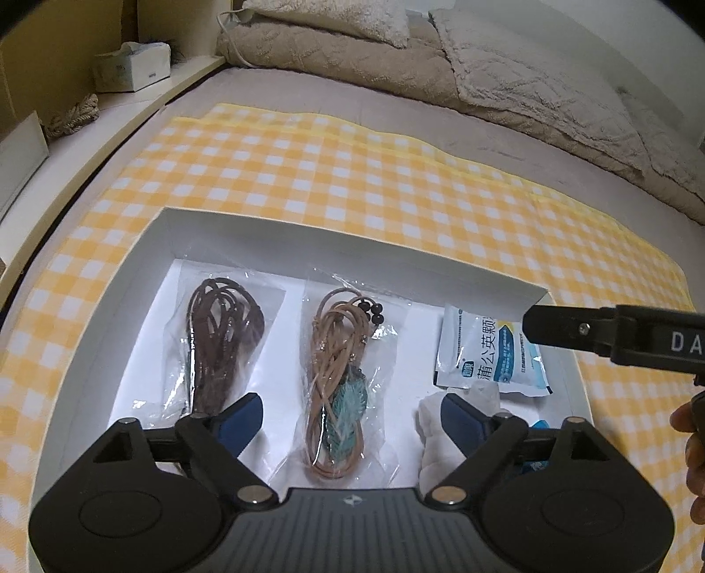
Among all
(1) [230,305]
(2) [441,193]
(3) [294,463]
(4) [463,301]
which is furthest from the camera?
(2) [441,193]

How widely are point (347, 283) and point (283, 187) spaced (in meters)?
0.140

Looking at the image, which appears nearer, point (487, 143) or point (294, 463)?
point (294, 463)

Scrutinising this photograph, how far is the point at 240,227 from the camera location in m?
0.208

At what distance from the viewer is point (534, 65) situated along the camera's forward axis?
55.1 centimetres

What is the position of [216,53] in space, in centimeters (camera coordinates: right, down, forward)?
(-30.2, -59.1, 49.6)

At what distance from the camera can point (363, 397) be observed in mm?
194

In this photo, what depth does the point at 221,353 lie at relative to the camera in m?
0.178

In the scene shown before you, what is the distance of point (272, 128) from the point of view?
367 mm

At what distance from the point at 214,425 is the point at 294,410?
0.298ft

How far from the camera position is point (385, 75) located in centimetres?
53.1

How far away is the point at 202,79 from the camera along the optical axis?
1.515 ft

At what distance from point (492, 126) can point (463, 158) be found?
264mm

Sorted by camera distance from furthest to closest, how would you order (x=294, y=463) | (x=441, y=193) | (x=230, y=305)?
(x=441, y=193)
(x=230, y=305)
(x=294, y=463)

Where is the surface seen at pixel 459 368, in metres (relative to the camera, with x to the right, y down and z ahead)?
(0.074, 0.032, 0.219)

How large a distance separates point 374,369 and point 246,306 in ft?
0.304

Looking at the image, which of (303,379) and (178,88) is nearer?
(303,379)

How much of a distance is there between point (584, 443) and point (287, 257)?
0.682ft

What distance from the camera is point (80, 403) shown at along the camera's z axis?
12.5 cm

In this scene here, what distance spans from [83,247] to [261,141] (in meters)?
0.240

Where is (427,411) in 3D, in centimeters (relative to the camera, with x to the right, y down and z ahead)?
(4.3, 5.3, 18.5)

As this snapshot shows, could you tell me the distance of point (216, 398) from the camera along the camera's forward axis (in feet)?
0.547

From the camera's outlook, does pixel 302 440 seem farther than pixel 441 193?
No
